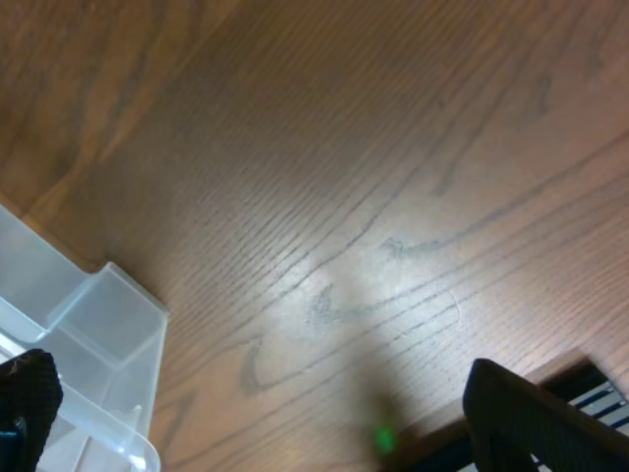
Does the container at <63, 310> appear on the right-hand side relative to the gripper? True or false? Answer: false
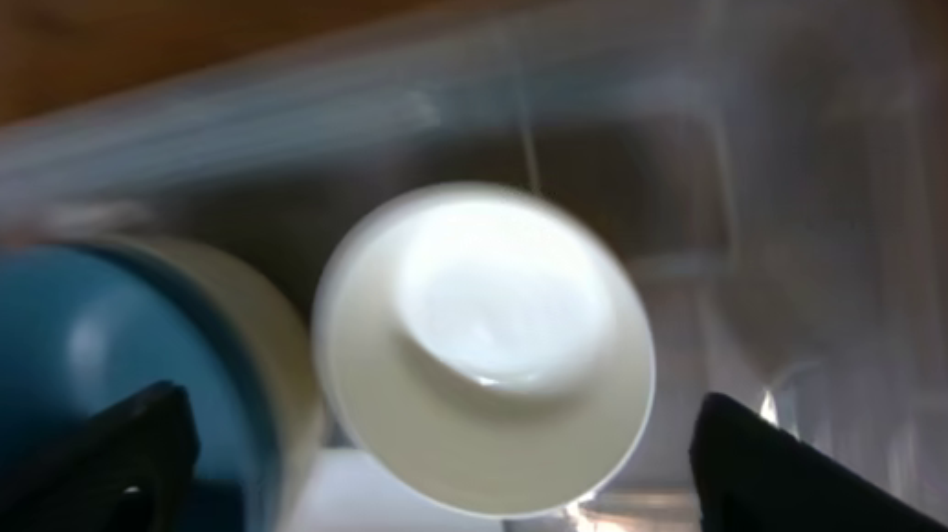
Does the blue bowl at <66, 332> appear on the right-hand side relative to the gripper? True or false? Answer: false
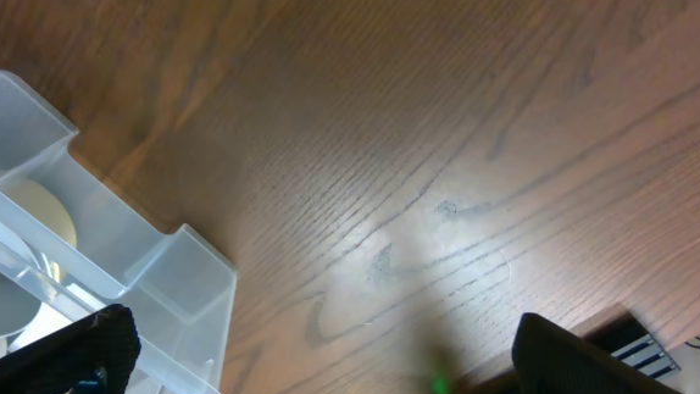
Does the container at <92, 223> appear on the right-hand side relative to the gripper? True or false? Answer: false
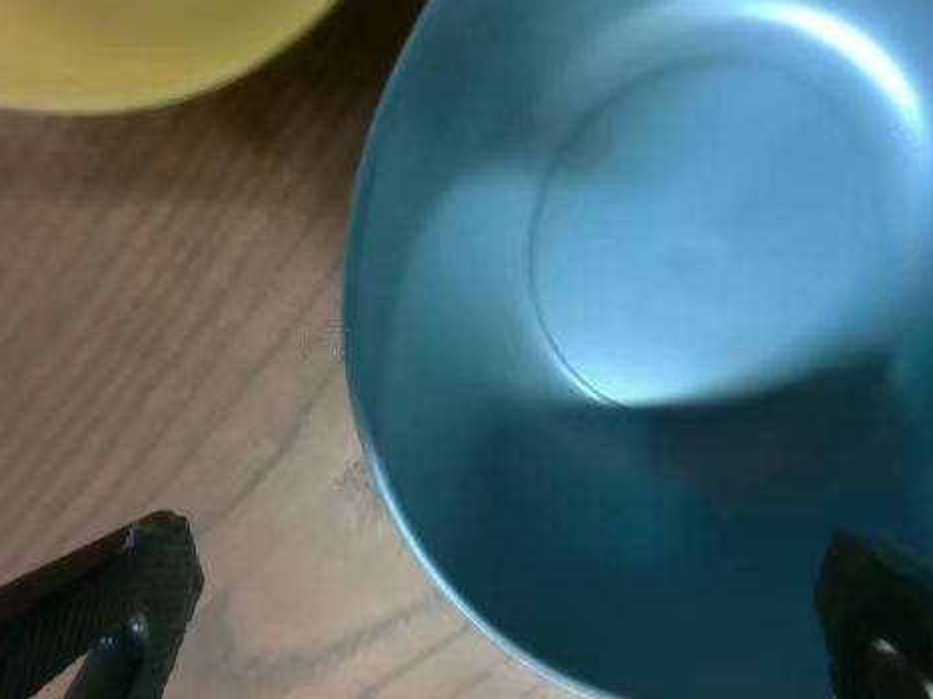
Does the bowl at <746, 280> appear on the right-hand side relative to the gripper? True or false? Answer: true
